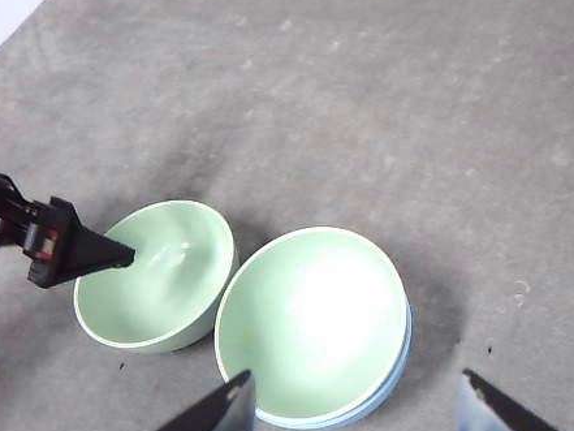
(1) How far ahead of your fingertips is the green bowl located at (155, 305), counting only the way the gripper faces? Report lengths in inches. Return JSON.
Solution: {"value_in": 13.4}
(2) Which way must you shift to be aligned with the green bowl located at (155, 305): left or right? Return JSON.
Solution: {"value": "left"}
